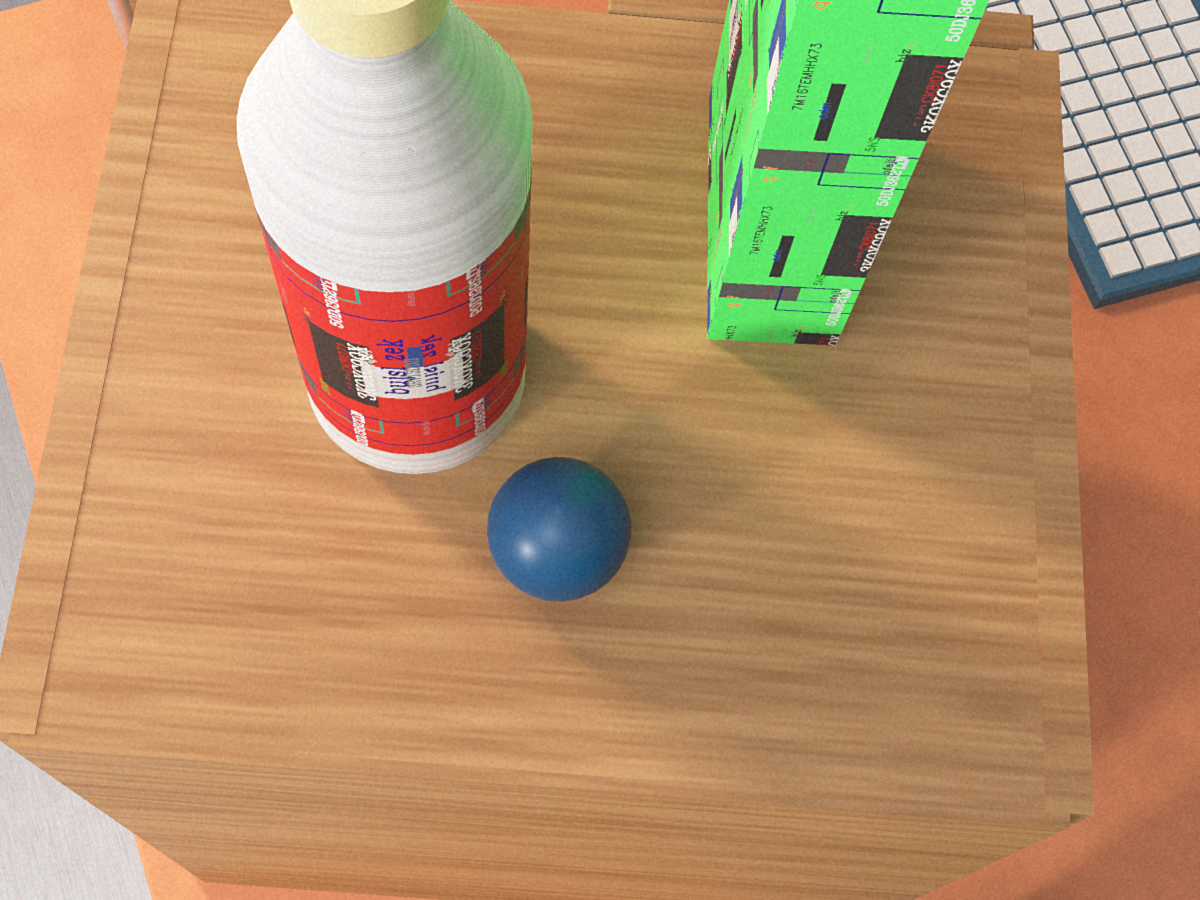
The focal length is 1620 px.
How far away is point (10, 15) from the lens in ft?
2.818

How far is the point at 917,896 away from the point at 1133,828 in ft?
0.635

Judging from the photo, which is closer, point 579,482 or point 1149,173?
point 579,482

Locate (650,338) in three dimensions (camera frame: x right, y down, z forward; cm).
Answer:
(1.5, -3.3, 47.7)

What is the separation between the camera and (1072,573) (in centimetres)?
45.7

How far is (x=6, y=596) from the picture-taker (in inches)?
61.40

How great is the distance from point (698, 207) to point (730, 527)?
103 millimetres

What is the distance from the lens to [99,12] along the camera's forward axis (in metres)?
0.863

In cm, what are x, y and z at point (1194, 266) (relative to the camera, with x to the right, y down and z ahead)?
(30.3, -9.4, 82.6)

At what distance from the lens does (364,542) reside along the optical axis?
0.450 meters

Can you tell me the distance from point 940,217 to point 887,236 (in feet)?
0.060

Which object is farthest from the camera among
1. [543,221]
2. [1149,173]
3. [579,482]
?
[1149,173]

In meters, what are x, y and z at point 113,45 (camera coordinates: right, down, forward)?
(-0.257, -0.213, 0.855)

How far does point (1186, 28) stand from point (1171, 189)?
102 mm

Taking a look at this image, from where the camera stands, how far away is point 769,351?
1.568 feet

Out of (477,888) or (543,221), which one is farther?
(477,888)

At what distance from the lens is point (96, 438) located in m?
0.457

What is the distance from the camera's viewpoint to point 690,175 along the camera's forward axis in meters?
0.499

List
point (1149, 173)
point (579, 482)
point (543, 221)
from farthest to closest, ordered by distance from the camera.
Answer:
1. point (1149, 173)
2. point (543, 221)
3. point (579, 482)

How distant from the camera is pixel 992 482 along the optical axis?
46.7cm

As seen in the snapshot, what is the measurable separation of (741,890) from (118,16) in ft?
1.463

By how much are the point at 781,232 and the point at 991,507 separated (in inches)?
4.25
